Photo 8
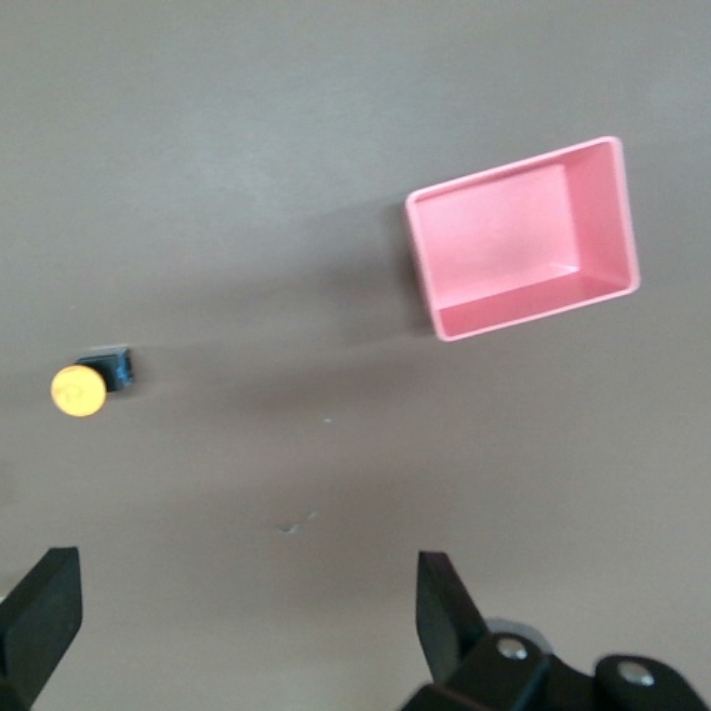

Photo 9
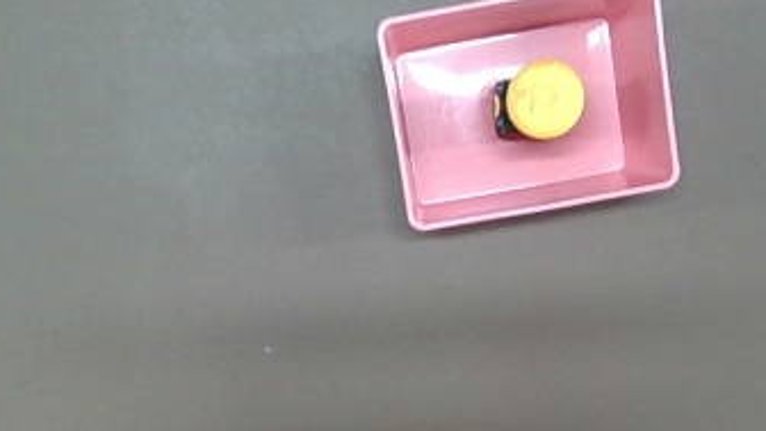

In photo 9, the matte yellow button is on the right.
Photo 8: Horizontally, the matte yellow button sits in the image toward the left.
